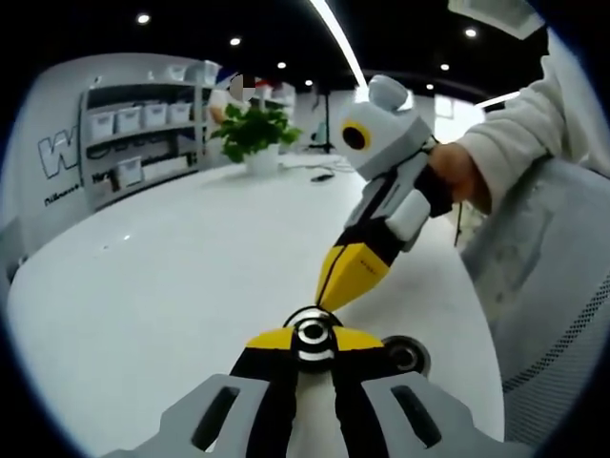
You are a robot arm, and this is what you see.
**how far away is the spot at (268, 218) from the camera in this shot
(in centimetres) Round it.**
36 cm

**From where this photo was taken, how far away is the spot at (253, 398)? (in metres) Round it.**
0.05 m

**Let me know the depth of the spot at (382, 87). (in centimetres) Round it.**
13 cm

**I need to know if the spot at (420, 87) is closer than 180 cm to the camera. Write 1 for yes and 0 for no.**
0

